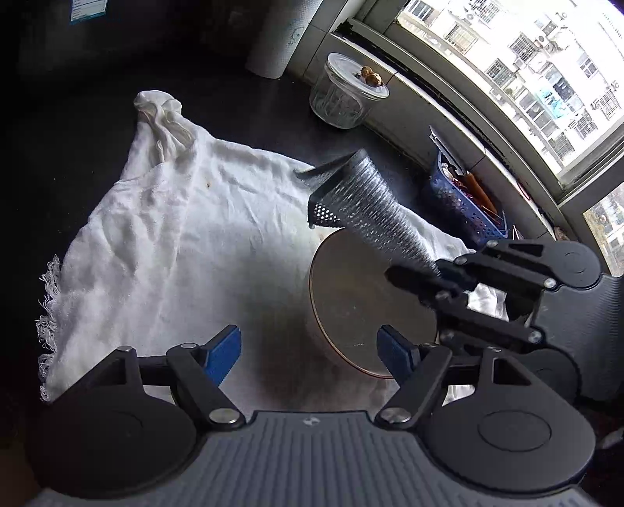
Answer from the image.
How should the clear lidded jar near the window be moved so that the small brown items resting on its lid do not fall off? Slowly, keeping it level
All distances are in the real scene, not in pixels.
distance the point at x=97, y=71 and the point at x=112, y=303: Approximately 30.7 cm.
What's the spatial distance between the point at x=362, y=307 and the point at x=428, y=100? Approximately 38.6 cm.
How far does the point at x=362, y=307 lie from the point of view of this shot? Approximately 19.5 cm.
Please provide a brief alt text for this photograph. Robot grippers, perforated metal utensil and bowl on a cloth
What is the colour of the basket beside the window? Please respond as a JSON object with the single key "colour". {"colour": "blue"}
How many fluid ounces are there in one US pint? One US pint contains 16 US fluid ounces.
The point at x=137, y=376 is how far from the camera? Approximately 7.4 cm.
